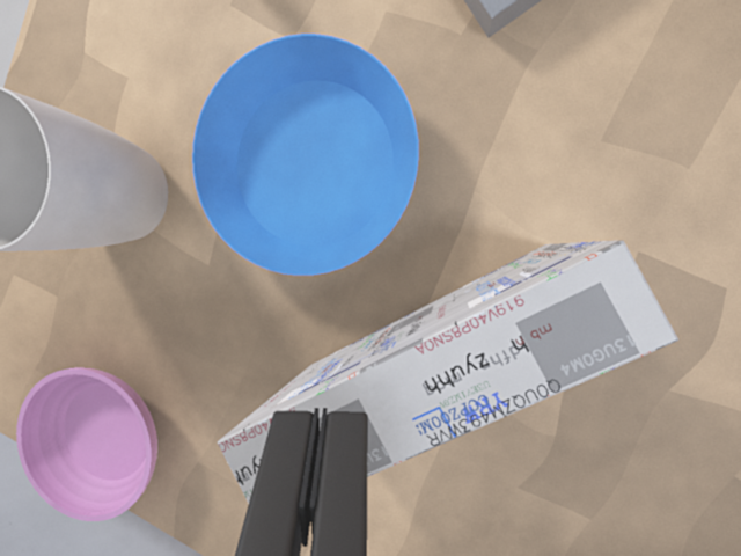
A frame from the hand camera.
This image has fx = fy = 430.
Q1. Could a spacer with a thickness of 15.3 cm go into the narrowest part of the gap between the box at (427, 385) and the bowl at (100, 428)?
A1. no

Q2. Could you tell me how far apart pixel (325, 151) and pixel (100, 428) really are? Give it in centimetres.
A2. ~24.5 cm

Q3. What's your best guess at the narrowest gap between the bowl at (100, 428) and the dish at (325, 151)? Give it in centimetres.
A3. ~11.7 cm

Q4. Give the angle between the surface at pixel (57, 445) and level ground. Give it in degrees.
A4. ~42 degrees

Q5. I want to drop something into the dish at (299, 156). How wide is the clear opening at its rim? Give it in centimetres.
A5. ~12.9 cm

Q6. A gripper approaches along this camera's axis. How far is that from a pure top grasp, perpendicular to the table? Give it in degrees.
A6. ~11 degrees

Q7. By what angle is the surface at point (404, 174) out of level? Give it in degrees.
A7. ~55 degrees

